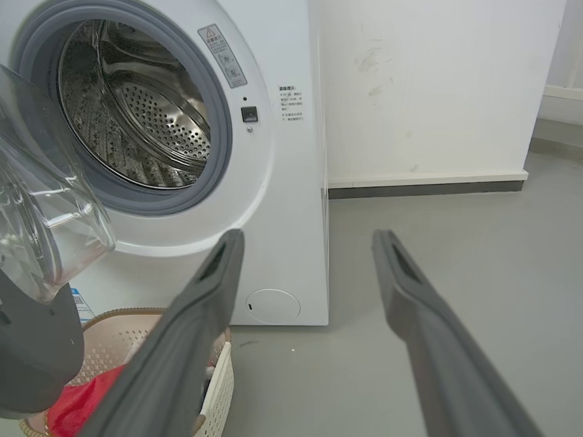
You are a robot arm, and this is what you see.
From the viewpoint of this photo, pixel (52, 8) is 424 mm away.
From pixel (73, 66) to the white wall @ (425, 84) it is 881 mm.
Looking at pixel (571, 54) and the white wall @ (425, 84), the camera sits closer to the white wall @ (425, 84).
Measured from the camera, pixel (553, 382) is 563 mm away.
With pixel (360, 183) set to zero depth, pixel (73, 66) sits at -521 mm.
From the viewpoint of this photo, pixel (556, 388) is 555 mm away.
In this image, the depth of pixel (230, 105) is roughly 474 mm.
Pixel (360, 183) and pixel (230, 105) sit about 745 mm from each other.
